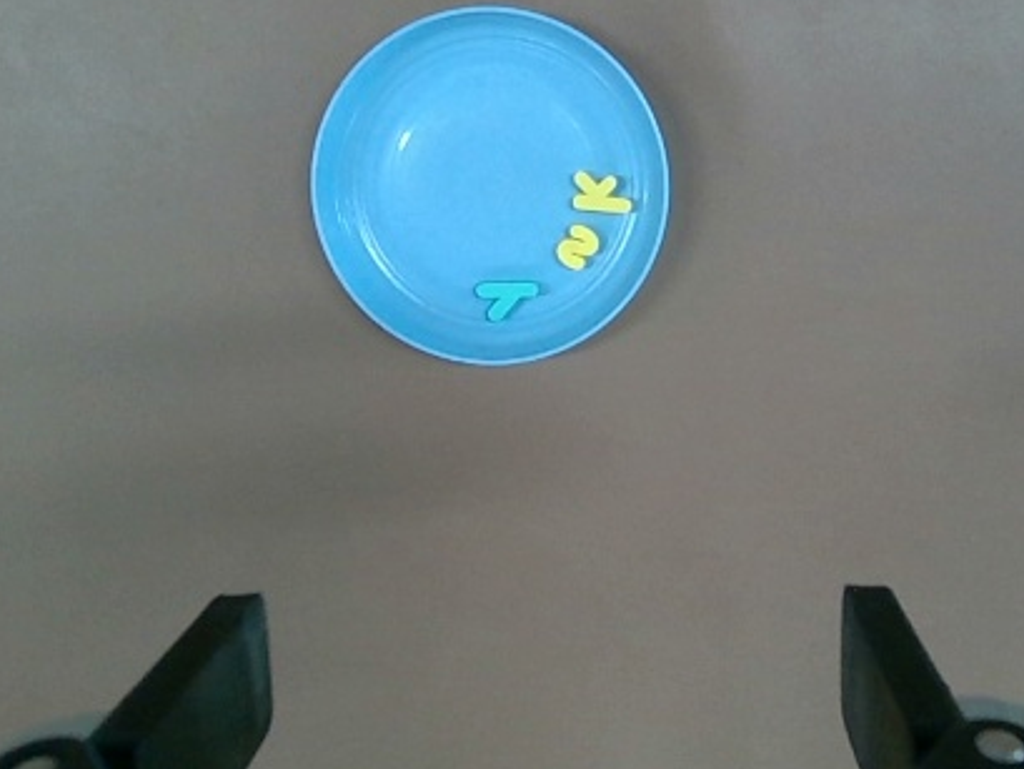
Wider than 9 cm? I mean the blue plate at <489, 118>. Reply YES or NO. YES
